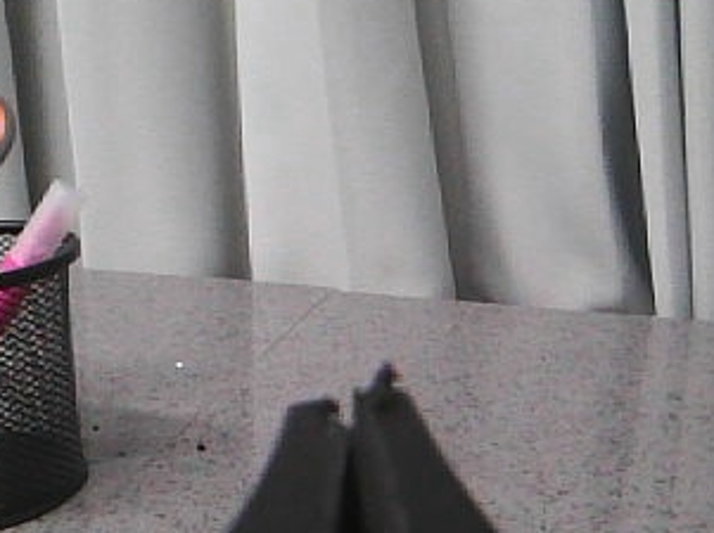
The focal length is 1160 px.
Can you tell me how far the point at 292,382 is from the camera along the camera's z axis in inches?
22.40

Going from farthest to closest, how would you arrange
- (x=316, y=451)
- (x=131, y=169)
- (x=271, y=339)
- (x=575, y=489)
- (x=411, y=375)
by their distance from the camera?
(x=131, y=169) → (x=271, y=339) → (x=411, y=375) → (x=575, y=489) → (x=316, y=451)

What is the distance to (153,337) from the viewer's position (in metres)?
0.632

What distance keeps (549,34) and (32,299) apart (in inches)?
14.19

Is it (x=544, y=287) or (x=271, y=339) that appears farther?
(x=544, y=287)

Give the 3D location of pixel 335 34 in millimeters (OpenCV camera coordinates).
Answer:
(-12, -134, 662)

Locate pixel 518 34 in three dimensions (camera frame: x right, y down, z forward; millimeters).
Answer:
(95, -136, 671)

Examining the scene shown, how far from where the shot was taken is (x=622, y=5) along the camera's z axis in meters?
0.653

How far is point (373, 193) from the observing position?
689 mm

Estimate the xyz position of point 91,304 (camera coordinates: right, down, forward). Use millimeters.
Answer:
(-156, 22, 686)

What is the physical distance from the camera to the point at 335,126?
682 millimetres

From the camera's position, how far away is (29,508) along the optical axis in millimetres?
442

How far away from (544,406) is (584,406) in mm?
18

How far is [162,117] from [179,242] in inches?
3.23

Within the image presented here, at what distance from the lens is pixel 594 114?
2.190 ft

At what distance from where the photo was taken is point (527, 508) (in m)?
0.446

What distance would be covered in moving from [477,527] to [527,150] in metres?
0.617

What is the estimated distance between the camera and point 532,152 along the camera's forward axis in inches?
27.19

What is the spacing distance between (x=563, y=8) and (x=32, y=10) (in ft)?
1.133

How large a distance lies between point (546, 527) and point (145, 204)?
1.294 ft

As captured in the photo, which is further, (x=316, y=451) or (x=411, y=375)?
(x=411, y=375)

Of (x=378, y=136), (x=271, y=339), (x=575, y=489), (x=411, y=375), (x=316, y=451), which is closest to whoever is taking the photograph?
(x=316, y=451)

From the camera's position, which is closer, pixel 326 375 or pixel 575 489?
pixel 575 489
